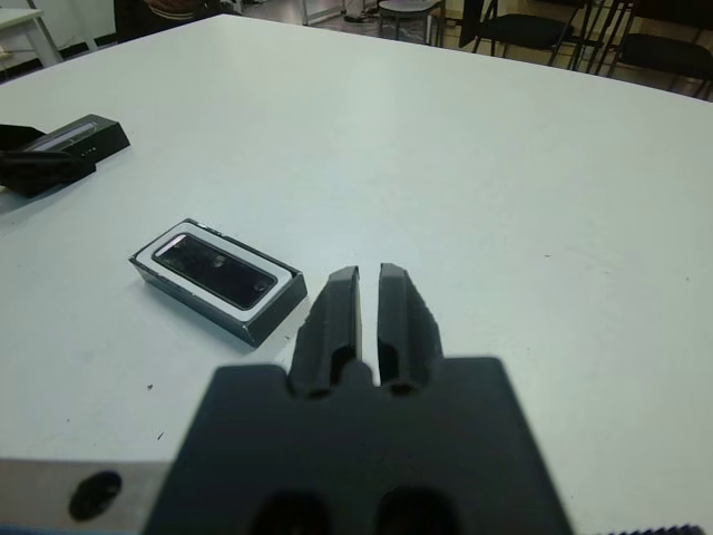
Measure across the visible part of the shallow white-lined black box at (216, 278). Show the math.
True size ≈ 5.2 cm
Endpoints: (196, 311), (239, 242)
Apparent size = √((239 − 196)² + (311 − 242)²) = 81 px
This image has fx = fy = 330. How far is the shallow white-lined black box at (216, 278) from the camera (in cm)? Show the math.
Depth = focal length × true size / apparent size = 330 × 5.2 / 81 = 21.2 cm
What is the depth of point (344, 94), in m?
0.452
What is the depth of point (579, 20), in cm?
192.8
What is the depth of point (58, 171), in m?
0.303
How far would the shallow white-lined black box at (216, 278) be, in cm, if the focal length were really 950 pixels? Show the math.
Depth = focal length × true size / apparent size = 950 × 5.2 / 81 = 61.0 cm
